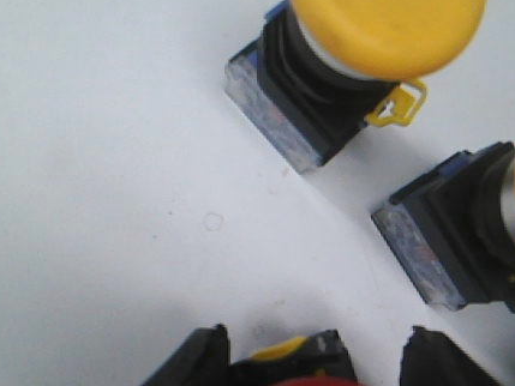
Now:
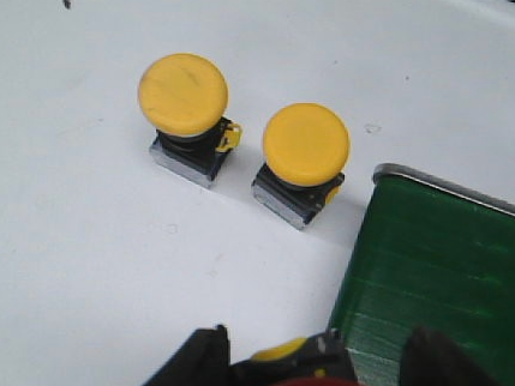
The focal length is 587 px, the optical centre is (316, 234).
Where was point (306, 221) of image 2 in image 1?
[465, 303]
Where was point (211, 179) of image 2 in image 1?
[322, 161]
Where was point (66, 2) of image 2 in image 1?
out of view
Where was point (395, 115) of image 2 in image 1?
out of view
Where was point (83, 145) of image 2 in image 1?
[103, 4]
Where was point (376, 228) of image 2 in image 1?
out of view
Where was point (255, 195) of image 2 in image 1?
[375, 215]
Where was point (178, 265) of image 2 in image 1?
[201, 293]
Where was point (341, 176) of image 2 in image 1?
out of view
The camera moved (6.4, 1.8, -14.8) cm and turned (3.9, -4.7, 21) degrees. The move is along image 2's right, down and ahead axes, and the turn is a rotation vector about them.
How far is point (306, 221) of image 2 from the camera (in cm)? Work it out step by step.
Match in image 1: (465, 303)
Lens distortion: small
With the camera's turn undone = (465, 303) rotated by (-3.9, 4.7, -21) degrees = (541, 276)
Shift in x = 541 − 306 = 235 px
Pixels from centre = 541 − 316 = 225 px
Depth = (focal length × move right − pixels from centre × move ahead) / shift = (587 × 6.4 − 225 × (-14.8)) / 235 = (3756.8 − (-3330)) / 235 = 7086.8 / 235 = 30.2 cm
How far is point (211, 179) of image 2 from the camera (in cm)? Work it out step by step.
Match in image 1: (322, 161)
Lens distortion: small
With the camera's turn undone = (322, 161) rotated by (-3.9, 4.7, -21) degrees = (350, 194)
Shift in x = 350 − 211 = 139 px
Pixels from centre = 350 − 316 = 34 px
Depth = (focal length × move right − pixels from centre × move ahead) / shift = (587 × 6.4 − 34 × (-14.8)) / 139 = (3756.8 − (-503.2)) / 139 = 4260 / 139 = 30.6 cm
